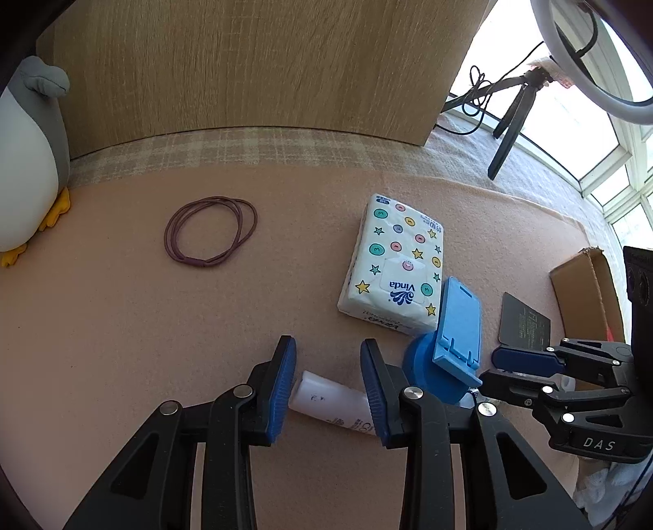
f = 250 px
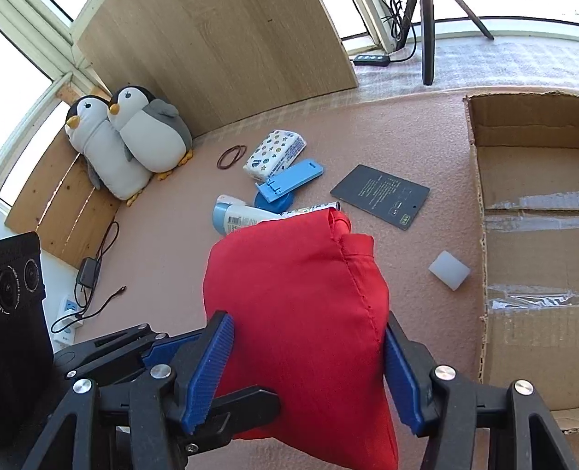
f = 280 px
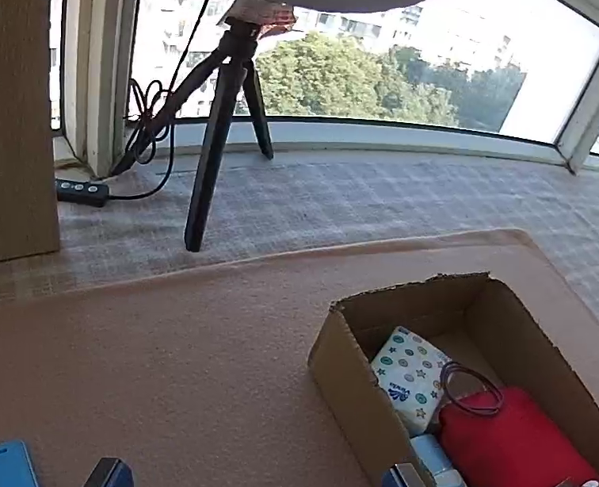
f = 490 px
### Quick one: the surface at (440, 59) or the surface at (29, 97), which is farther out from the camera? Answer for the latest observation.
the surface at (440, 59)

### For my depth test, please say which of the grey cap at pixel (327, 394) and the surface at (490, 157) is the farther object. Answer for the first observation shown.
the surface at (490, 157)

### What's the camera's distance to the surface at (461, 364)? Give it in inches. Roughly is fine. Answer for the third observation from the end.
approx. 5 inches

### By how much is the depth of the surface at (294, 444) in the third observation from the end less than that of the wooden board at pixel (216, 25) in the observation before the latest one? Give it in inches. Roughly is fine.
10 inches

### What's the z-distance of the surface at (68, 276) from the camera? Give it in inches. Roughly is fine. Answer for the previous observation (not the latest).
approx. 22 inches

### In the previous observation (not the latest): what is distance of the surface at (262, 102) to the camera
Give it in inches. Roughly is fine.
approx. 19 inches

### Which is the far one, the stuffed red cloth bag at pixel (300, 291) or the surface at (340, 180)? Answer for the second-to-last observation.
the surface at (340, 180)

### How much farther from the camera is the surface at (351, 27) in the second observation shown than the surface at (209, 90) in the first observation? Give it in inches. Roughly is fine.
11 inches

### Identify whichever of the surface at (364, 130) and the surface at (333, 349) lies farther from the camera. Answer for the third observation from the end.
the surface at (364, 130)

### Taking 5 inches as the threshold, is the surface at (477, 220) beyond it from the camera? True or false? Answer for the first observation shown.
true

